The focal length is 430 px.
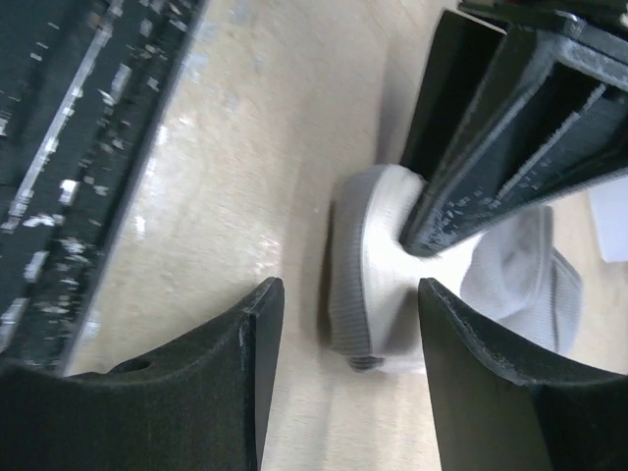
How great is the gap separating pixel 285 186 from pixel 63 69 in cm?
7.6

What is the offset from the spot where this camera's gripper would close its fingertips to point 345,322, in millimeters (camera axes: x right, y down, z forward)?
(-1, 13, 0)

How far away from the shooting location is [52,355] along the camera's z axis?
0.117m

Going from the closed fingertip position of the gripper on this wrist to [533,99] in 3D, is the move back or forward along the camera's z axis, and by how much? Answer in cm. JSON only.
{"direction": "back", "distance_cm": 2.9}

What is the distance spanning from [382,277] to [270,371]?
1.90 inches

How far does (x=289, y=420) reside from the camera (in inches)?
6.05

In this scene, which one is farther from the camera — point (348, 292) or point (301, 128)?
point (301, 128)

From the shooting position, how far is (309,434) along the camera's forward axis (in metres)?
0.158

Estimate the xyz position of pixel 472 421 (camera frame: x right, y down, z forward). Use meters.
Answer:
(0.030, 0.035, 0.077)

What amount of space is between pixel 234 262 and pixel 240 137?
4.5 cm

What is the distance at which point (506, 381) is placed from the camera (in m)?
0.060

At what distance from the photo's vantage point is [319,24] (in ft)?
0.606

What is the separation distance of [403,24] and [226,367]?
0.662 feet

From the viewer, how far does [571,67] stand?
104 mm

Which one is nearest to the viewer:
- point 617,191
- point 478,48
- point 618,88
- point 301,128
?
point 618,88

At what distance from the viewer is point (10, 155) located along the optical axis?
0.375ft

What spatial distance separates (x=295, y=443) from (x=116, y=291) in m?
0.082

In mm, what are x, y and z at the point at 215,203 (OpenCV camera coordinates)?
(-33, -11, 148)

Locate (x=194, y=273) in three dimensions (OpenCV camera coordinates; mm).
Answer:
(-38, 12, 141)

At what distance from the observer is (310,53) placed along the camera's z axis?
180 mm

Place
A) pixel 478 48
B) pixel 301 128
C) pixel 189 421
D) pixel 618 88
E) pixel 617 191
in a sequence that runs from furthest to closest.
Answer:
pixel 617 191 → pixel 301 128 → pixel 478 48 → pixel 618 88 → pixel 189 421

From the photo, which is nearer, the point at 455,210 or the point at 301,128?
the point at 455,210

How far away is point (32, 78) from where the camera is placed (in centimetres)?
11.9

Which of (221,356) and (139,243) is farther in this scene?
(139,243)

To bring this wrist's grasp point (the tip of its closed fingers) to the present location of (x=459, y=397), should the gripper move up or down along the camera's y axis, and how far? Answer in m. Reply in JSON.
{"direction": "down", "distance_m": 0.017}

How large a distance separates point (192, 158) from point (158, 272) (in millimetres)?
39

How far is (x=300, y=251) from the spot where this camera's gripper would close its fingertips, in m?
0.027
